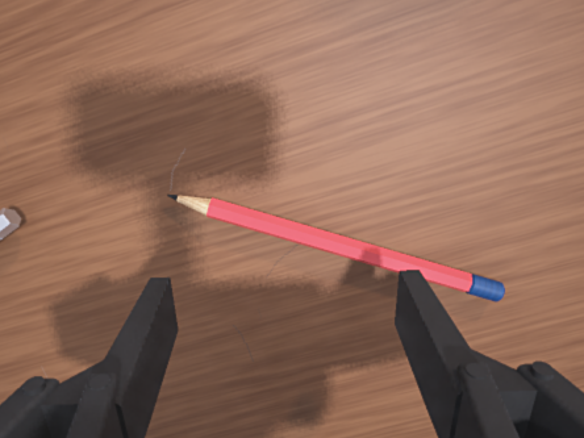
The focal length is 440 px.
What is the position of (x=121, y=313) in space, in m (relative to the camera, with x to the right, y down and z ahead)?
(-0.079, 0.044, 0.204)

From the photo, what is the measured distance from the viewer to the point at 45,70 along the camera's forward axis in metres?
0.17

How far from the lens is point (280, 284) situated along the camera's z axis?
19.7 cm

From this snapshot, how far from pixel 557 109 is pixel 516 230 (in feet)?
0.16

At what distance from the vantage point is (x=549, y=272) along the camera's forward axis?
0.19 meters

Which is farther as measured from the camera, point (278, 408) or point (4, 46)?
point (278, 408)

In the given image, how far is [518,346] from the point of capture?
0.20 m

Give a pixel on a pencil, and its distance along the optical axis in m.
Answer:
(343, 246), 0.183 m

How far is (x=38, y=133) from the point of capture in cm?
18.2

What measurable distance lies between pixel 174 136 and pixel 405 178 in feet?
0.32

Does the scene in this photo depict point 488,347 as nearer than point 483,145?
No

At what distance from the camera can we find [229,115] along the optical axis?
178 mm

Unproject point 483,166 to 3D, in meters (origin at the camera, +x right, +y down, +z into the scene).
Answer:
(0.077, -0.021, 0.180)

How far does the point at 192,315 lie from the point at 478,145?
0.14 meters

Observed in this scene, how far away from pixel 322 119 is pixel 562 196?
4.01 inches

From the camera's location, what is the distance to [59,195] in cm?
18.9

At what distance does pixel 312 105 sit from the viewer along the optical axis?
0.576 feet

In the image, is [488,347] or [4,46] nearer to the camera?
[4,46]
